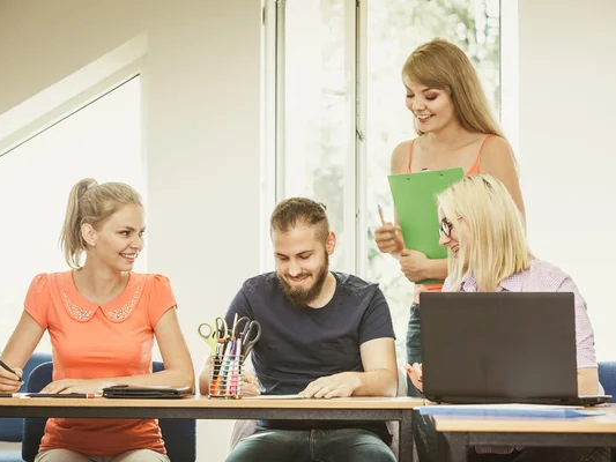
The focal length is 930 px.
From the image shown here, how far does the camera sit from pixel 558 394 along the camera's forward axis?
215 cm

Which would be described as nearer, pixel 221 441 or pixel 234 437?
pixel 234 437

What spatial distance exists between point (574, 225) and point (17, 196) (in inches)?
116

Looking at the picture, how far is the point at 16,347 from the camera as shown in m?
3.01

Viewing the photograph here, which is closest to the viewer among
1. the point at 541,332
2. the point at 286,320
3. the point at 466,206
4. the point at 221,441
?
the point at 541,332

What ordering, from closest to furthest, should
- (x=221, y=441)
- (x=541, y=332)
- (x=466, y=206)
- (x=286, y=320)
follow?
1. (x=541, y=332)
2. (x=466, y=206)
3. (x=286, y=320)
4. (x=221, y=441)

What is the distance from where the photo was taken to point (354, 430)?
2.82 meters

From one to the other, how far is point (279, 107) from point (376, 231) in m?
1.92

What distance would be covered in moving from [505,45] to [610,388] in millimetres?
2365

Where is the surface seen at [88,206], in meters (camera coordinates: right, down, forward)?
(-0.74, -0.08, 3.15)

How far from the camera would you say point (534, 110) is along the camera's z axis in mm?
4646

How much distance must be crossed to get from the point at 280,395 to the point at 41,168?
110 inches

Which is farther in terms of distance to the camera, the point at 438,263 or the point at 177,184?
the point at 177,184

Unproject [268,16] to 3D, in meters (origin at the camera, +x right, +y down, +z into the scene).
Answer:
(-0.20, -1.10, 4.79)

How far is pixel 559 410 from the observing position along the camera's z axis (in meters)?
1.96

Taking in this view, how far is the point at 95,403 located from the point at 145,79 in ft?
9.15

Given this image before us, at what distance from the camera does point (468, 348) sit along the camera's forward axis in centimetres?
217

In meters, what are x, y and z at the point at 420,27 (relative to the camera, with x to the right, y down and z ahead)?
(0.60, -1.10, 4.99)

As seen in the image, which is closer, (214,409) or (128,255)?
(214,409)

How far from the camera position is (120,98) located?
5.11 metres

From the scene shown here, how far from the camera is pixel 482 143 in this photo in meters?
3.12

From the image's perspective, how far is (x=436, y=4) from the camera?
5.00 m

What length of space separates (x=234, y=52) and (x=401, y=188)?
1.98 m
